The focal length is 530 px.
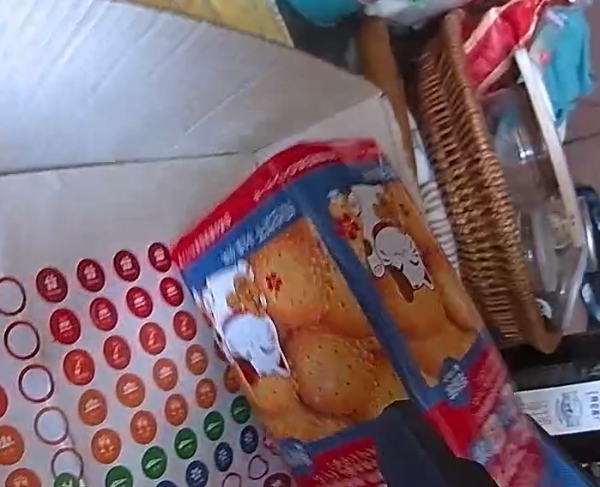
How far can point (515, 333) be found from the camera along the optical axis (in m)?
0.433

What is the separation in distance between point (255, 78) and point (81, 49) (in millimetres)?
62

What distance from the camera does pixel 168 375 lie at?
170mm

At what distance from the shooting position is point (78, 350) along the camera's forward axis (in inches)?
5.71

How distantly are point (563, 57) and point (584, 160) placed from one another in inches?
15.66

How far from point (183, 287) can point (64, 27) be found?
10.9 centimetres

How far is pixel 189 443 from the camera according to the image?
0.170 meters

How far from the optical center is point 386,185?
171 mm

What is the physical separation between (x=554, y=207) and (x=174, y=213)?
348 millimetres

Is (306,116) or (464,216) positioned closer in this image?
(306,116)

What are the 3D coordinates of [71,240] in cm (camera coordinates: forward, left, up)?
(15.3, 7.0, 0.1)

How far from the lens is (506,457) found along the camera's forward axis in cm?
15.3

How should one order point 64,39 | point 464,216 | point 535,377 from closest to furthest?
point 64,39 < point 464,216 < point 535,377

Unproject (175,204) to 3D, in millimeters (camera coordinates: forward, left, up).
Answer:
(192, 46, 15)

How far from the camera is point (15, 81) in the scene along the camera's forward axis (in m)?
0.104

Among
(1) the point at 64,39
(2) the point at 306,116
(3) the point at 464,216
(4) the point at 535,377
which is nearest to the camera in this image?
(1) the point at 64,39

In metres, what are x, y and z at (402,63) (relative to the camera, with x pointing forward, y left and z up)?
(0.448, -0.096, 0.158)

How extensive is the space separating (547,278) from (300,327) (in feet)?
1.142

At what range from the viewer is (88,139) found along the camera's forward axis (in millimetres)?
149

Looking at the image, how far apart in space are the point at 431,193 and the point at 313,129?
0.691 feet

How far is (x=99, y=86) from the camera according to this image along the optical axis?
0.125 metres

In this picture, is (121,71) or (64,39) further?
(121,71)

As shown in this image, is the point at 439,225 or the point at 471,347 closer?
the point at 471,347
